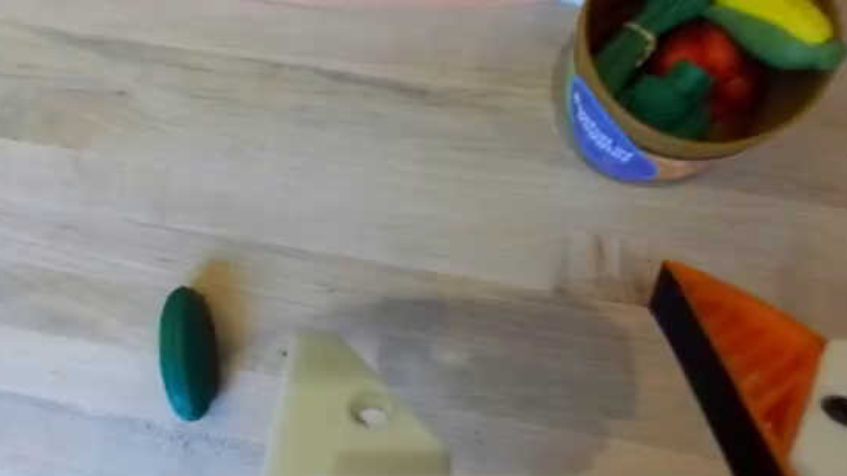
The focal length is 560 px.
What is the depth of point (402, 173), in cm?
43.1
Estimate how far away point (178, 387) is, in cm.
36.4
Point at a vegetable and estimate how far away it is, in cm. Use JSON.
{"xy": [187, 337], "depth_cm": 37.3}
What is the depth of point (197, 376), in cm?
37.5
